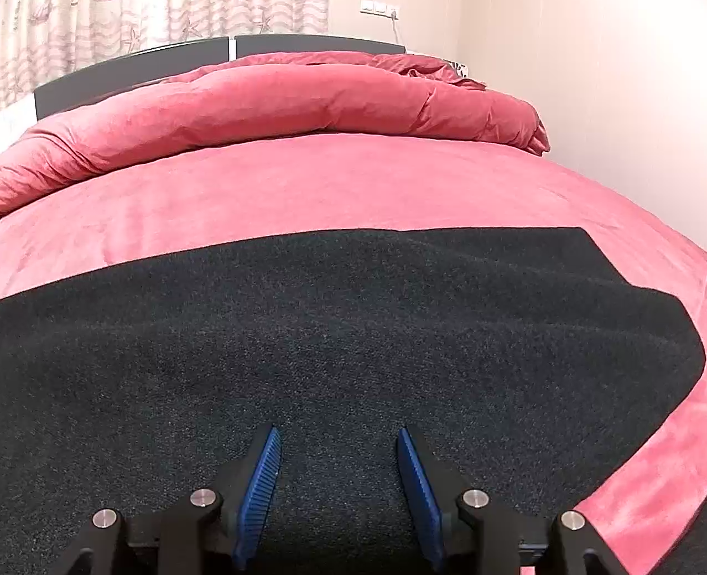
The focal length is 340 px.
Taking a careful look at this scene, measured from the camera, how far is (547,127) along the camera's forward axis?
1514mm

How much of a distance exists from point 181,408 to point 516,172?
0.642 meters

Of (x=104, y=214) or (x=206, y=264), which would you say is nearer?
(x=206, y=264)

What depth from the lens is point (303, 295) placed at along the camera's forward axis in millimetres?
187

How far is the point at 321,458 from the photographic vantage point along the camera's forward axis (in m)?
0.111

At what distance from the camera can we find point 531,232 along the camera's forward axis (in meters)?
0.287

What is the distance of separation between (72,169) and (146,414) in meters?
0.627

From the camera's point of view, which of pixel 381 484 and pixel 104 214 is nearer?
pixel 381 484

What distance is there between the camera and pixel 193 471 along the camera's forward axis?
0.330 ft

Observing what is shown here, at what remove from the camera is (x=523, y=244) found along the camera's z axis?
0.869 ft

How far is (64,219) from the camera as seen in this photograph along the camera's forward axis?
0.324 metres

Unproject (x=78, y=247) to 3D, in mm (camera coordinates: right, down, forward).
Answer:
(-266, -52, 253)

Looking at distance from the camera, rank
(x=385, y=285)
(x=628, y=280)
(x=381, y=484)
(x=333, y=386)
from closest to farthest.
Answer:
(x=381, y=484) < (x=333, y=386) < (x=385, y=285) < (x=628, y=280)

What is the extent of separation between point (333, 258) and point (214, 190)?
0.229 meters

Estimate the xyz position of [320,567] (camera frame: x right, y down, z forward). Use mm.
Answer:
(-10, 86, 79)

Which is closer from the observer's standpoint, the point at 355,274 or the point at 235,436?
the point at 235,436

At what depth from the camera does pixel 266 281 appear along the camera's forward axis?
191mm

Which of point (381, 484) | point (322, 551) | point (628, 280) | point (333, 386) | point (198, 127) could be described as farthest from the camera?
point (198, 127)

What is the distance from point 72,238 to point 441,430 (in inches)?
15.12

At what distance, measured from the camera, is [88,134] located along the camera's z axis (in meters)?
0.449

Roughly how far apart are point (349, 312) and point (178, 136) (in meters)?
0.560

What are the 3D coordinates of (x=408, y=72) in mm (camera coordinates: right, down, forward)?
(165, -646, 856)

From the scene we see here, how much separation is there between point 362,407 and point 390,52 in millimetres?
1941
